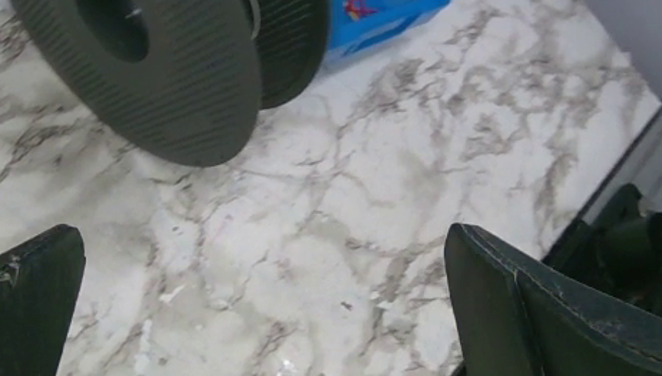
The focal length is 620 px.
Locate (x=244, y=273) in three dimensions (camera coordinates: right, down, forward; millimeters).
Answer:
(-59, 58, 423)

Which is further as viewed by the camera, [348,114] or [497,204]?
[497,204]

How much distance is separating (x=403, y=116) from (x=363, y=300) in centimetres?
17.0

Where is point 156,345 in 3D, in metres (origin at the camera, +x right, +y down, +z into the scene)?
(-0.107, 0.096, 0.378)

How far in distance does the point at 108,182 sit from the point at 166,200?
0.040 metres

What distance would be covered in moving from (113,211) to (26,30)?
0.424 feet

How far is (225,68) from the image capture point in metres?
0.289

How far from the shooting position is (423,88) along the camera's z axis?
1.863ft

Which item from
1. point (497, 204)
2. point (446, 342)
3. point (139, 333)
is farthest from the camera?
point (497, 204)

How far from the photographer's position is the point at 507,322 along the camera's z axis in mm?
112

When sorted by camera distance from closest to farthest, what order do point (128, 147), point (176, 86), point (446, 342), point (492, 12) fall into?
point (176, 86)
point (128, 147)
point (446, 342)
point (492, 12)

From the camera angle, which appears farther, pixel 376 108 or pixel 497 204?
pixel 497 204

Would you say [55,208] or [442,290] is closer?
[55,208]

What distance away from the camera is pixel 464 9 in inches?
25.09

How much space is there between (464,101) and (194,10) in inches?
14.35

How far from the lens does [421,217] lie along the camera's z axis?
517 mm

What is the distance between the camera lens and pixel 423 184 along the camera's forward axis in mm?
530

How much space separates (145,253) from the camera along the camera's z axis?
393 mm

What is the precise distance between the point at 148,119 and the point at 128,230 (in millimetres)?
76

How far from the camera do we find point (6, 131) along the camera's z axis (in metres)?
0.373

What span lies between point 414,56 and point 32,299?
0.499 m

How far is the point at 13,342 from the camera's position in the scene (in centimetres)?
10.9

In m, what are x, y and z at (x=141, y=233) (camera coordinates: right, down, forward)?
(-0.123, 0.029, 0.395)
